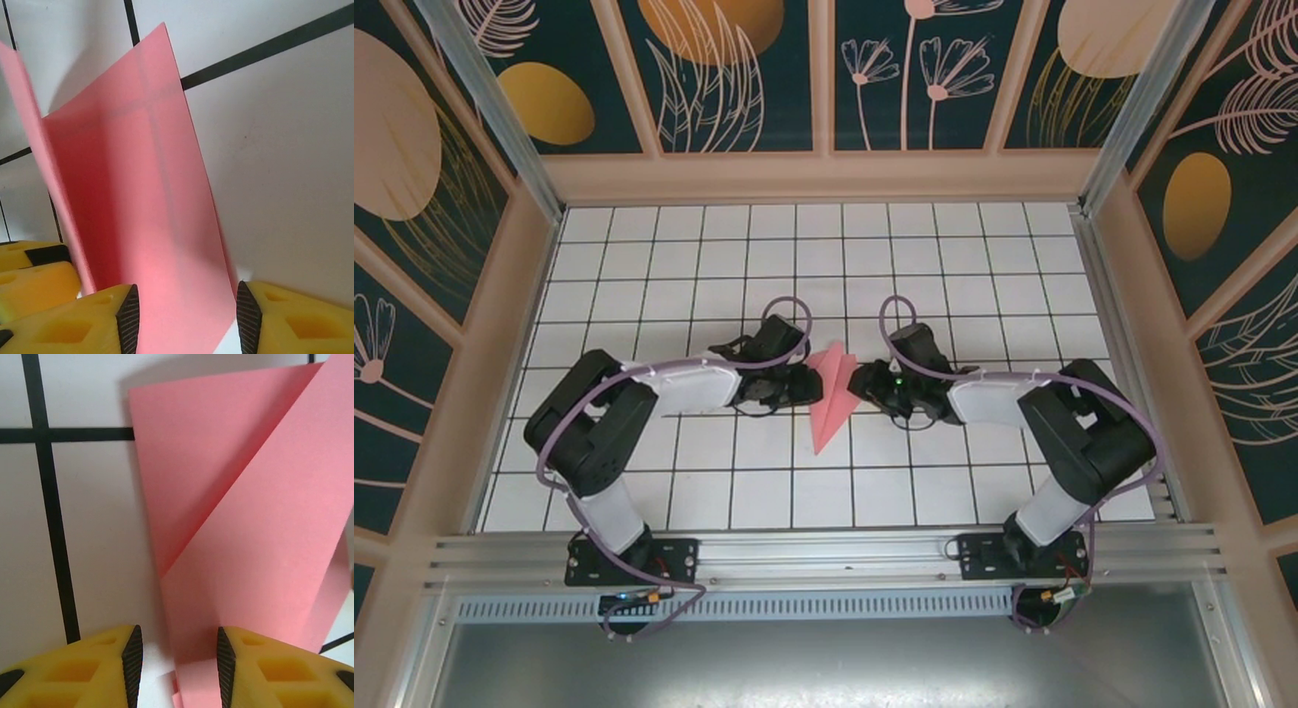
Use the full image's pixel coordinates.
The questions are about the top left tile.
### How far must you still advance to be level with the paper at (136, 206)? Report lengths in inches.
1.6 inches

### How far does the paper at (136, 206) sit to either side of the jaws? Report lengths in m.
0.021 metres left

